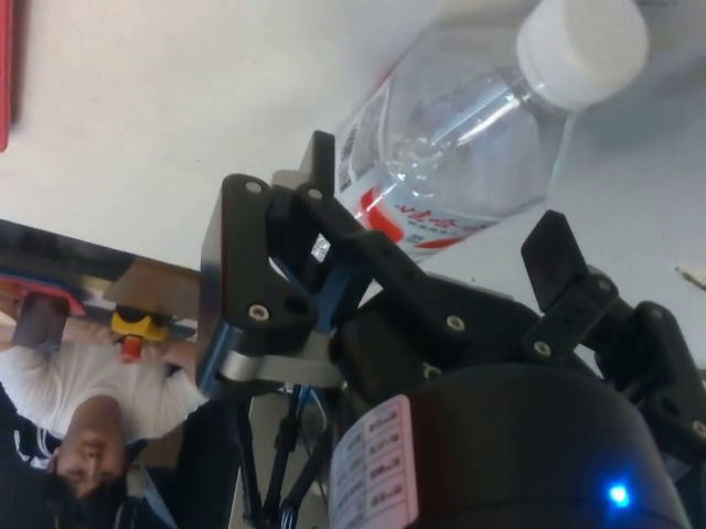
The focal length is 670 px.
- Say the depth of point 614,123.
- Its depth is about 0.277 metres.
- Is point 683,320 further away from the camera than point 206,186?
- yes
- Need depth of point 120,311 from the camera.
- About 1.276 metres from the camera.
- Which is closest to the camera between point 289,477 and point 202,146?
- Going with point 202,146.
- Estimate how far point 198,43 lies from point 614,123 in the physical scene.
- Around 0.172 metres, point to point.
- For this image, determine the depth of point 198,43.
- Maybe 0.271 metres.
